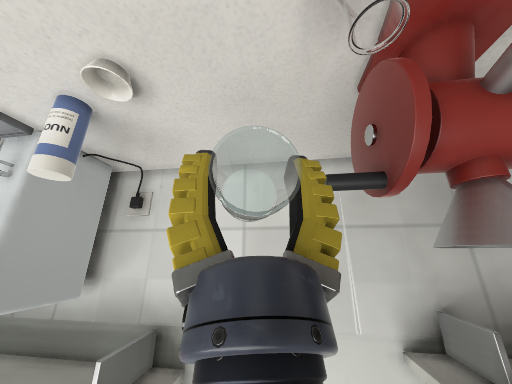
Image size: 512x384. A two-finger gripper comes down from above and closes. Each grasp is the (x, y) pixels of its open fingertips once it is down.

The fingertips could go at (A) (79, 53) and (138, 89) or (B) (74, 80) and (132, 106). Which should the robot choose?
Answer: A

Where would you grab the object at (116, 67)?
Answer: [[77, 55], [140, 88]]

